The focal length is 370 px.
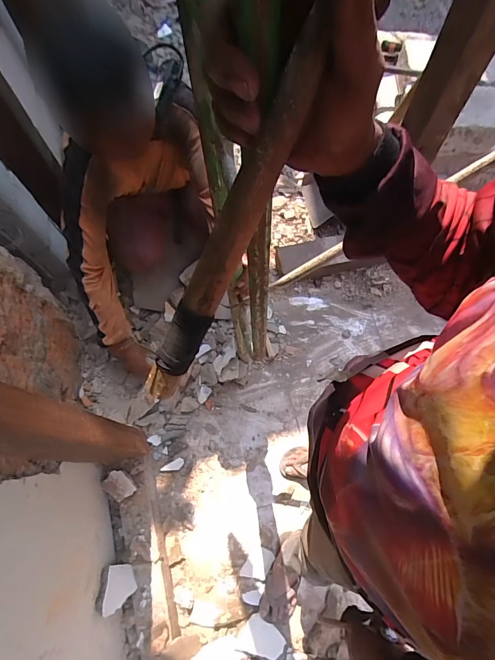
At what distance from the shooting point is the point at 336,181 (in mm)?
305

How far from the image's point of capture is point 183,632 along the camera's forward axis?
39.27 inches

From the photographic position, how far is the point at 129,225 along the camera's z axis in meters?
1.240

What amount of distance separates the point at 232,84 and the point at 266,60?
0.022 metres

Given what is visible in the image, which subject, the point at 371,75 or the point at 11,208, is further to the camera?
the point at 11,208

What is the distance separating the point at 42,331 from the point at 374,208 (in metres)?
1.034

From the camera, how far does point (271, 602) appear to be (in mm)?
1023

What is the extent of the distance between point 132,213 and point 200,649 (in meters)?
1.312

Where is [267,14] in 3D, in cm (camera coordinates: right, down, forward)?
(1.1, -15.7, 20.6)

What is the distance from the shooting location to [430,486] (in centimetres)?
21.4

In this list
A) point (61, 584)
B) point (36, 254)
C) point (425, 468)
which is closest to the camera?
point (425, 468)

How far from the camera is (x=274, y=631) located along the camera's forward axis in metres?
1.001

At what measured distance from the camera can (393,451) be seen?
246mm

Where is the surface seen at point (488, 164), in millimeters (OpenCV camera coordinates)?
(396, -266, 613)

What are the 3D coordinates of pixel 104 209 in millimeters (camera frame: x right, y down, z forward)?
(-359, -297, 1008)

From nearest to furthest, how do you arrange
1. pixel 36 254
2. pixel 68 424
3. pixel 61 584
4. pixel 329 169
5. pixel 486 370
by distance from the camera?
pixel 486 370 < pixel 329 169 < pixel 68 424 < pixel 61 584 < pixel 36 254

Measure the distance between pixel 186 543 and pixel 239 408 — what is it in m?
0.467

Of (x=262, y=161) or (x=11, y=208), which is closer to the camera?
(x=262, y=161)

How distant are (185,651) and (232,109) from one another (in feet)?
4.194

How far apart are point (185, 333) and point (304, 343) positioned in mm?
1087

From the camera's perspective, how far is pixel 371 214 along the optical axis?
0.313m

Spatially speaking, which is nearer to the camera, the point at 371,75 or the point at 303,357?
the point at 371,75

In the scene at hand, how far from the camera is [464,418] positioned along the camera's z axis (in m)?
0.186
